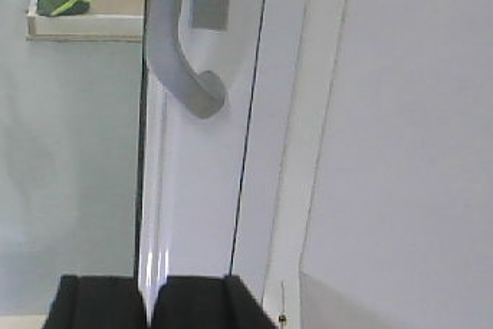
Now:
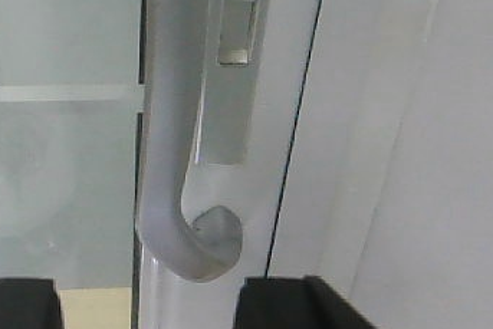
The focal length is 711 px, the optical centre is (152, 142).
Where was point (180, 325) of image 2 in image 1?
[177, 187]
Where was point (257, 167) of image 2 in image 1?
[237, 34]
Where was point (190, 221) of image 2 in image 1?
[185, 82]
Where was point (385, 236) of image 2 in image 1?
[342, 112]
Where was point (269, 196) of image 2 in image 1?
[247, 63]
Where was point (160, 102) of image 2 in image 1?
out of view
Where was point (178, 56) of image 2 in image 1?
out of view
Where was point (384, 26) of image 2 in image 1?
out of view
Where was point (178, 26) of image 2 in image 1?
out of view
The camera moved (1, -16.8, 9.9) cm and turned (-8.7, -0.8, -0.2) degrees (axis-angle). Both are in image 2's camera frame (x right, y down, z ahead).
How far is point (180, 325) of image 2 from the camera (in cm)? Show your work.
Match in image 1: (177, 187)
Lens distortion: small
With the camera's turn undone = (177, 187) rotated by (8.7, 0.8, 0.2) degrees = (187, 79)
Shift in y = 79 − 325 = -246 px
Pixels from centre = 79 − 142 = -63 px
Depth = (focal length × move down − pixels from centre × move ahead) ÷ shift = (711 × (-16.8) − (-63) × 9.9) ÷ (-246) = (-11944.8 − (-623.7)) ÷ (-246) = -11321.1 ÷ (-246) = 46.0 cm
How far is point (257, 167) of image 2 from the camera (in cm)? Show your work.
Match in image 1: (237, 34)
Lens distortion: small
With the camera's turn undone = (237, 34) rotated by (8.7, 0.8, 0.2) degrees = (251, -80)
Shift in y = -80 − 167 = -247 px
Pixels from centre = -80 − 142 = -222 px
Depth = (focal length × move down − pixels from centre × move ahead) ÷ shift = (711 × (-16.8) − (-222) × 9.9) ÷ (-247) = (-11944.8 − (-2197.8)) ÷ (-247) = -9747 ÷ (-247) = 39.5 cm
